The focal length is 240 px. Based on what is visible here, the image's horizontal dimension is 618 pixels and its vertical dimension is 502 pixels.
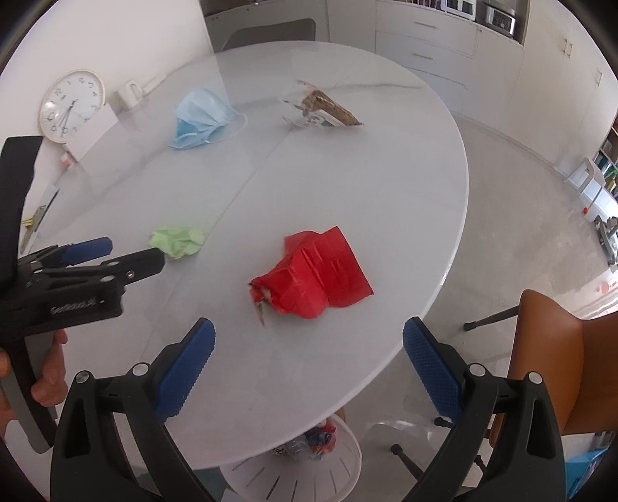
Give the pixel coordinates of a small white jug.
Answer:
(129,93)

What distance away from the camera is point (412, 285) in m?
0.184

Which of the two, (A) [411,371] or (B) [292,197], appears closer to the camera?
(B) [292,197]

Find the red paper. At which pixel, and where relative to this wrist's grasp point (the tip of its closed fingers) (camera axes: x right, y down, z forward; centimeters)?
(313, 282), offset (0.3, -1.7, 3.5)

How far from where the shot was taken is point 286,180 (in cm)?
24.9

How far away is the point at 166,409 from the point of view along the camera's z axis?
0.187ft

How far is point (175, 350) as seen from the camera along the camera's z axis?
7.7cm

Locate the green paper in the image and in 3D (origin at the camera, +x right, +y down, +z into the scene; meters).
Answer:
(177, 239), at (-0.129, -0.015, 0.211)

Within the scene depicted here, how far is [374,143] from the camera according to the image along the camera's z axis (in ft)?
0.882

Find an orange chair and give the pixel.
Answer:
[556,363]

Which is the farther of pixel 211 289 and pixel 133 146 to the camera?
pixel 133 146

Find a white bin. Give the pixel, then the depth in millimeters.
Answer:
(297, 459), 426 millimeters

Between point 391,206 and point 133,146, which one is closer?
point 391,206

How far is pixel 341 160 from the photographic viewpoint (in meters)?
0.257

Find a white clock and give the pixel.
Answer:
(71,104)

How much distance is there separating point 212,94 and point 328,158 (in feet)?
0.793

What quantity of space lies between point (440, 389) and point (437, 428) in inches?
38.55

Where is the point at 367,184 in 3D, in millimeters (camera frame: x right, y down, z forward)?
(63, -74, 237)

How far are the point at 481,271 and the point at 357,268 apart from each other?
1.101 metres

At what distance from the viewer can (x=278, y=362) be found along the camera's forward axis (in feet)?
0.547

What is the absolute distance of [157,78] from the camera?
587mm

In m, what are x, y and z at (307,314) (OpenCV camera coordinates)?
(0.000, 0.041, 0.164)

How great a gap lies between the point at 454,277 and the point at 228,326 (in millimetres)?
1041
